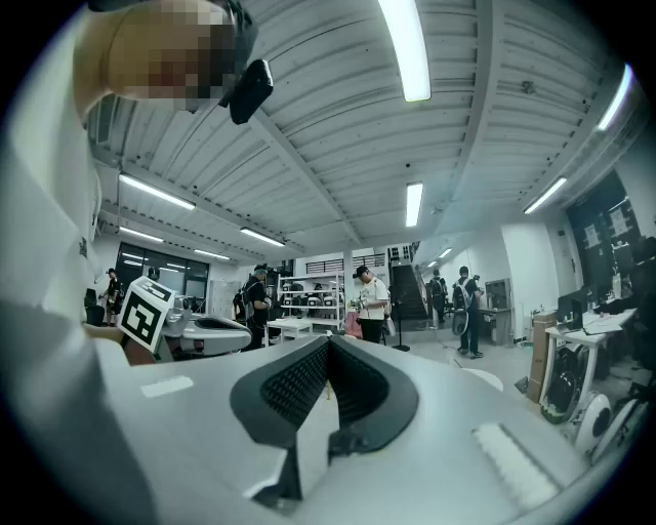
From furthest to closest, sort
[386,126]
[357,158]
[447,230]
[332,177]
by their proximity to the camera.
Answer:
[447,230] → [332,177] → [357,158] → [386,126]

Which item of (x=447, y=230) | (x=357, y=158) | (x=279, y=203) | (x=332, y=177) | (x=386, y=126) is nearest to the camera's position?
(x=386, y=126)

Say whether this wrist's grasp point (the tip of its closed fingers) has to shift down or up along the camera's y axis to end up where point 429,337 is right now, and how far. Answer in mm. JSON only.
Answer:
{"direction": "down", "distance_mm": 1785}

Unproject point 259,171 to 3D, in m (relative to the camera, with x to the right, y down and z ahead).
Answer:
(-0.946, -1.192, 1.805)

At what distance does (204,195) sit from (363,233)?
3567 mm

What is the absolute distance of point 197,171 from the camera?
1.554m

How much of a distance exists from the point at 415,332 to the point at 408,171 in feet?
11.267

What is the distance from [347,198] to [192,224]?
3.626 meters

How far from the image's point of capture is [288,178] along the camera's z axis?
2.004 meters

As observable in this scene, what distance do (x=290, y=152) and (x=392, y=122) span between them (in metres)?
1.082

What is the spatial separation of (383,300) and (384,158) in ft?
6.128

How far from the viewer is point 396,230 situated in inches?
148.24

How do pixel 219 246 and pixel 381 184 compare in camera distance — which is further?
pixel 219 246

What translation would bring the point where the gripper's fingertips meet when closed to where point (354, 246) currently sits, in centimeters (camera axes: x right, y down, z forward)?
(67.8, -43.9, 417.3)

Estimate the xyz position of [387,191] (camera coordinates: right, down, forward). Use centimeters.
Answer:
(92.5, -111.0, 227.1)

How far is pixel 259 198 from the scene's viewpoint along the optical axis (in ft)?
7.840

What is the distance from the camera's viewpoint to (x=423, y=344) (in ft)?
9.864

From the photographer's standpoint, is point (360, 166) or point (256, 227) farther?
point (256, 227)

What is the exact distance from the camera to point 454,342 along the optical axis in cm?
261.2

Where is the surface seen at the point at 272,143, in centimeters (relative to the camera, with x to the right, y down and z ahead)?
(-56.8, -114.9, 124.5)

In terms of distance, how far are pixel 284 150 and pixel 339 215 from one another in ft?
5.085

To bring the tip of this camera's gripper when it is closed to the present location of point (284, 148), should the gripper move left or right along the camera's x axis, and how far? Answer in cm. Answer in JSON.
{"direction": "left", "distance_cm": 45.8}

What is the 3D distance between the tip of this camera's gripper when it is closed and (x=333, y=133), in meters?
1.830

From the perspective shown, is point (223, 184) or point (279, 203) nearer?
point (223, 184)

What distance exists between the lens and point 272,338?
11.235 ft

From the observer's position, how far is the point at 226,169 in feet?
5.451

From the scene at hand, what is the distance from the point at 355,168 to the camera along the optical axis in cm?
183.0
